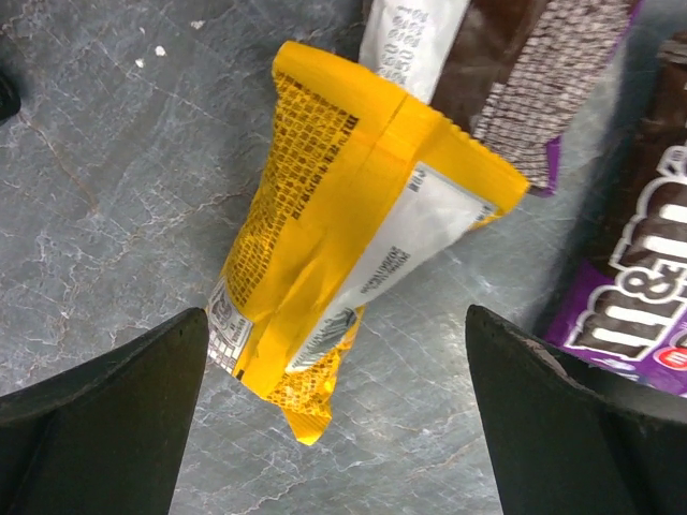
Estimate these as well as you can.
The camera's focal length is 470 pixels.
Question: Depth-wise, the surface at x=677, y=327 or the surface at x=550, y=90: which comes first? Reply in plain English.
Answer: The surface at x=550, y=90, I think.

Question: Give an estimate of the distance between the surface at x=293, y=191 and the surface at x=682, y=121. Give it in millimetres. Roughly is fine. Reply in plain English.
Answer: About 93 millimetres.

Question: Could you estimate how far the surface at x=293, y=191 is from the camera in millimetres? Roughly is fine. Reply in plain English.
Answer: The camera is 114 millimetres from the surface at x=293, y=191.

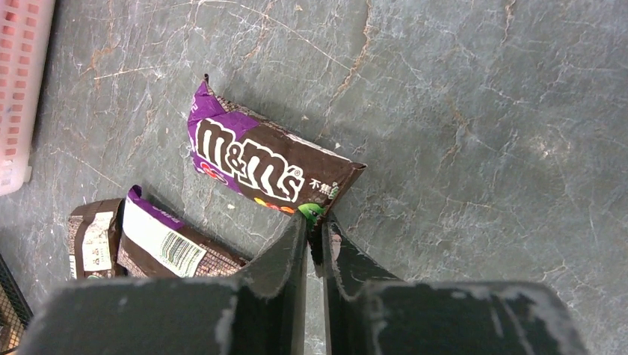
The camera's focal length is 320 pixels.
Question: Depth-wise, the surface at x=35, y=284 or the surface at x=510, y=146: which comes first? Reply in plain English.
Answer: The surface at x=510, y=146, I think.

Question: Give an estimate of the distance between the surface at x=324, y=141 and the surface at x=510, y=146. Give it in millimetres. Roughly is fine. Reply in plain English.
Answer: About 83 millimetres.

Question: Could you estimate how far the surface at x=368, y=202 is from the camera in millimetres? Roughly is fine. Reply in plain English.
Answer: The camera is 156 millimetres from the surface at x=368, y=202.

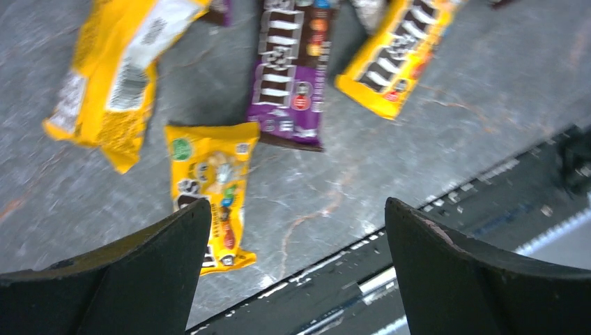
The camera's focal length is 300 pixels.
Question: Depth-wise, the surface at x=176, y=111 or the surface at x=279, y=195: which comes first? Reply in plain English.
Answer: The surface at x=176, y=111, I think.

Question: Give an estimate of the distance between the surface at x=509, y=118 and the surface at x=279, y=195. Give it in millimetres. Roughly is fine. Reply in plain English.
Answer: About 232 millimetres.

Question: Could you estimate how far the surface at x=178, y=85 is from the camera in millimetres? Roughly is fine. Reply in plain English.
Answer: The camera is 211 millimetres from the surface at x=178, y=85.

